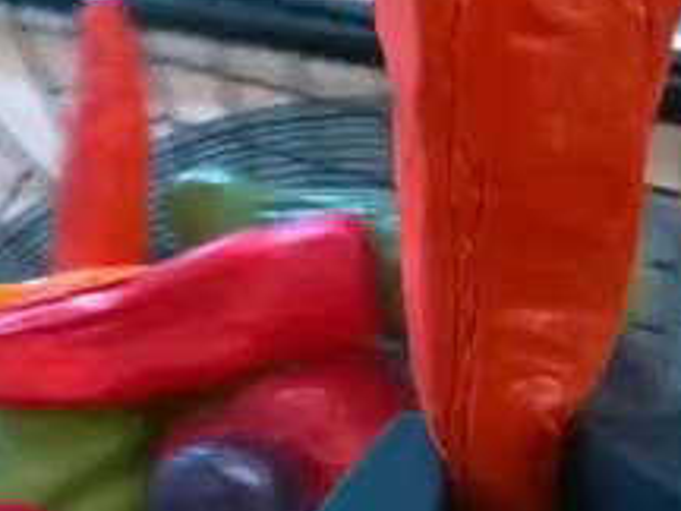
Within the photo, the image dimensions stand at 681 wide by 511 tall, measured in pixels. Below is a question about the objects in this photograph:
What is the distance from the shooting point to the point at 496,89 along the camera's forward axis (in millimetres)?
80

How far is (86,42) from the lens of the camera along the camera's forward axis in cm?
31.5

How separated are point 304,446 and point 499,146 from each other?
6.86 inches

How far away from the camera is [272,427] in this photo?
248mm

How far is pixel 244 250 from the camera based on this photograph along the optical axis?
25.5cm

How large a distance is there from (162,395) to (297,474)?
46mm

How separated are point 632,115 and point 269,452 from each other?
16.8 centimetres

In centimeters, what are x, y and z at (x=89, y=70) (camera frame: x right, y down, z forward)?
(-7.5, -5.6, 31.5)

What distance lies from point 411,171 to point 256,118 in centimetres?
34.4

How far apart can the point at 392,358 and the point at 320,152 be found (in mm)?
159

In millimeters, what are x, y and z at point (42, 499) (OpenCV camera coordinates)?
(-72, 60, 252)

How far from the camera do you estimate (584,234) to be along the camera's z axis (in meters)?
0.083

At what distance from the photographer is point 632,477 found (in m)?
0.073

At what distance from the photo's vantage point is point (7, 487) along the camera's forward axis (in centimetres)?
25.7

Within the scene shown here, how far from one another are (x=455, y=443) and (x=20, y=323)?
19.9cm

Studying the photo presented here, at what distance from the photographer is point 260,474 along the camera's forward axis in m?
0.224

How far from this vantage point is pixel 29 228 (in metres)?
0.418

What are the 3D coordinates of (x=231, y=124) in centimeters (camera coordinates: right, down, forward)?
(-4.4, -5.3, 42.4)
